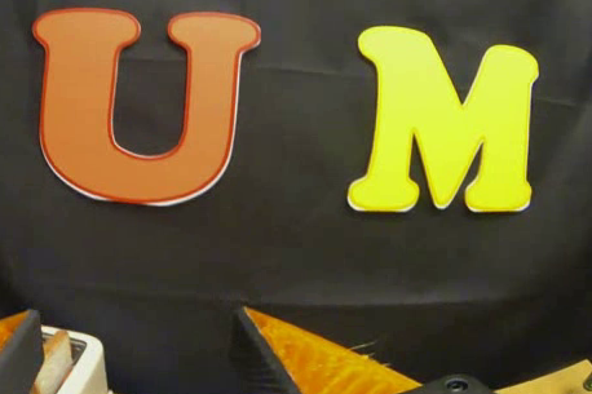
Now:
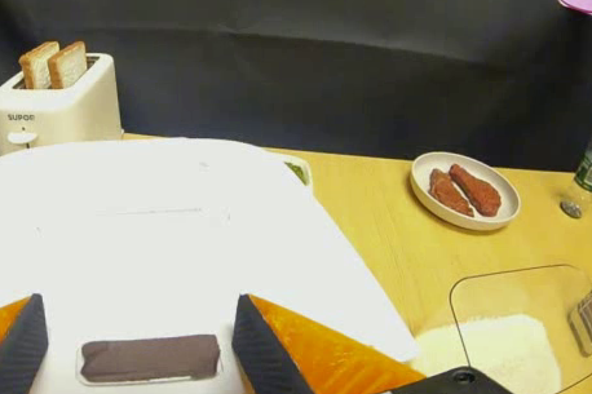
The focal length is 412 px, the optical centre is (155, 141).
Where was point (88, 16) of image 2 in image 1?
[81, 274]
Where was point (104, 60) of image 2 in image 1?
[91, 345]
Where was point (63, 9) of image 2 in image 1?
[52, 262]
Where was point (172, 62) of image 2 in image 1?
[177, 329]
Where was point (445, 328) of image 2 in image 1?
out of view
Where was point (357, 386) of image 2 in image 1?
on the gripper
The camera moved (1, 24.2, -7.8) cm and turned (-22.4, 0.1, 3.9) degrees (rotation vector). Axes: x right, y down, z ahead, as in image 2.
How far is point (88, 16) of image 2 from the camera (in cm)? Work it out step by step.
Match in image 1: (81, 274)
Lens distortion: too large to triangulate
Depth by eye ≈ 71.0 cm
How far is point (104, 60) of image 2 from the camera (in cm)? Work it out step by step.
Match in image 1: (91, 345)
Lens distortion: too large to triangulate
Depth by eye ≈ 61.3 cm
